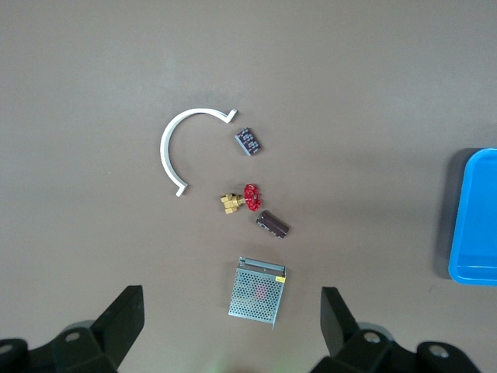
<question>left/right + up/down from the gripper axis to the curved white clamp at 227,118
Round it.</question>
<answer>left by 3 cm, then up by 16 cm</answer>
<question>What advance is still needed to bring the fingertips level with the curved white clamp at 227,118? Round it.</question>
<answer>40 cm</answer>
